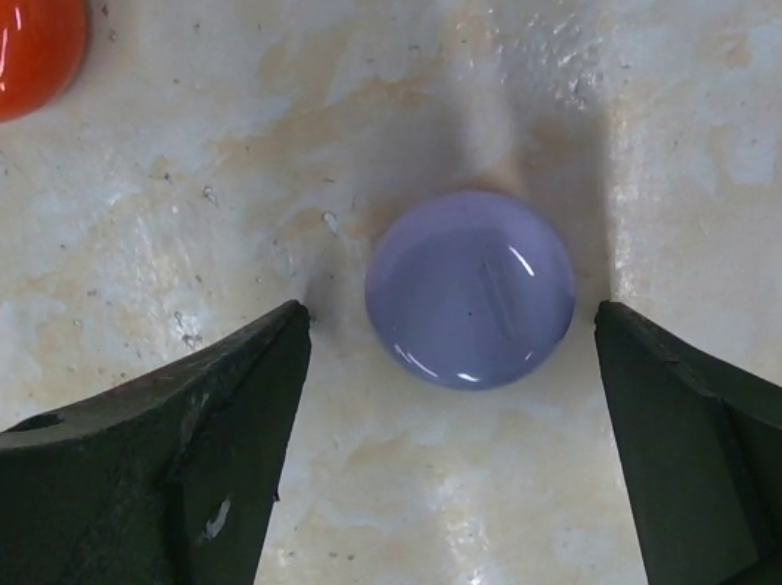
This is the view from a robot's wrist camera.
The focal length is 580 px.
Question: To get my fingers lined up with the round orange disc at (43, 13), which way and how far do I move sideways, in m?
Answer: It's 0.081 m left.

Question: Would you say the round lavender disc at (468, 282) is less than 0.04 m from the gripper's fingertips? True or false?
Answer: true

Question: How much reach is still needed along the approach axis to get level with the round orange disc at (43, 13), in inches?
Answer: Still 1.0 in.

